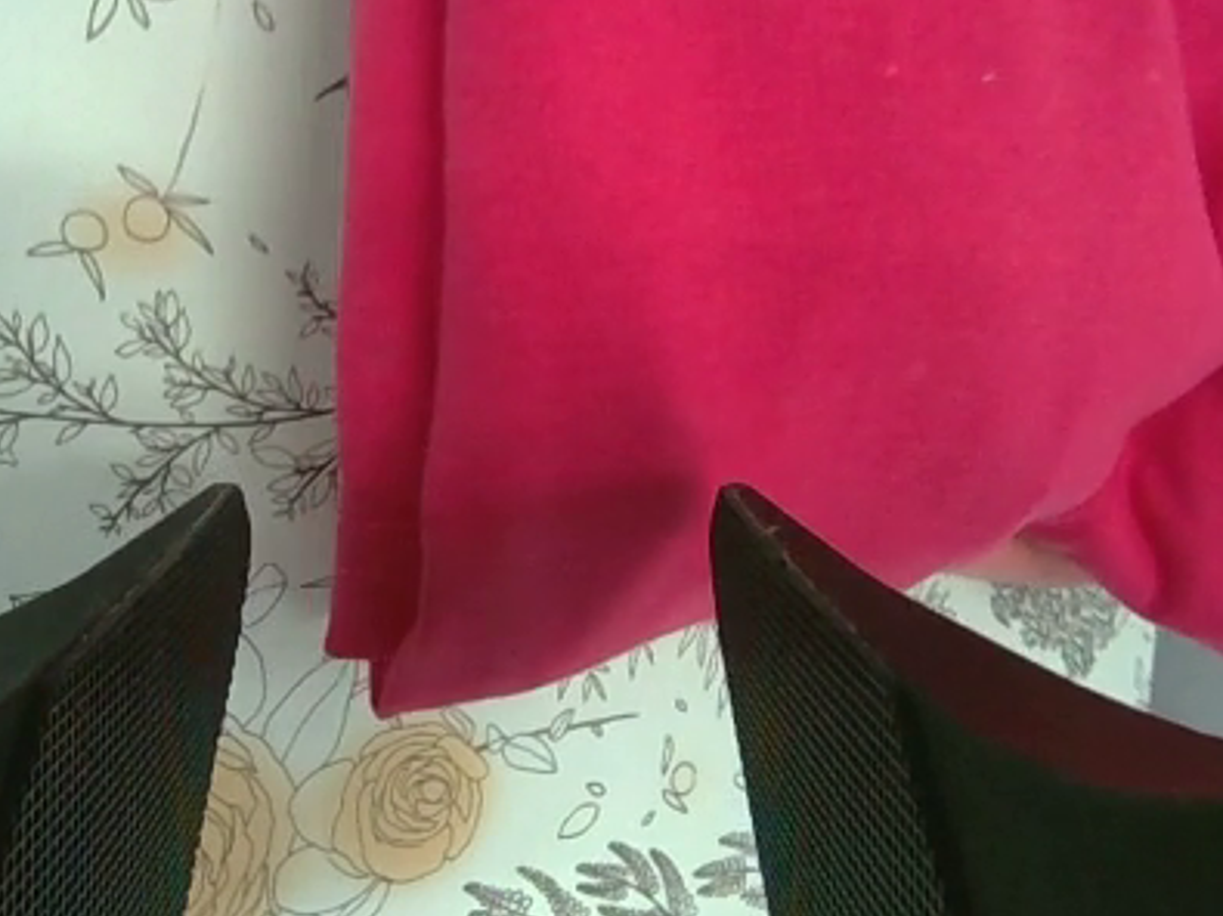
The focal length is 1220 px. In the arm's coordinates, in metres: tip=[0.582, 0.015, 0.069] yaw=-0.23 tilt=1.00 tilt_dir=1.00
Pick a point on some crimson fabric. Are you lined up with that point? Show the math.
Crimson fabric: pixel (896, 122)
Going straight down, the gripper lands at: (451, 506)
Error right in the image ≈ 0.058 m
Error up in the image ≈ 0.053 m
Image right, in the arm's axes = (cos(yaw), sin(yaw)) = (cos(-0.23), sin(-0.23)) = (0.974, -0.228)
Image up, in the arm's axes = (-sin(yaw), cos(yaw)) = (0.228, 0.974)
Move = error right · image right + error up · image up = 0.058 · (0.974, -0.228) + 0.053 · (0.228, 0.974) = (0.069, 0.038) m
Target = tip + move = (0.582, 0.015) + (0.069, 0.038) = (0.651, 0.053) m
Distance to move = √(0.069² + 0.038²) = 0.079 m
Lined up (within 0.02 m)? 0.079 ≥ 0.02, so no
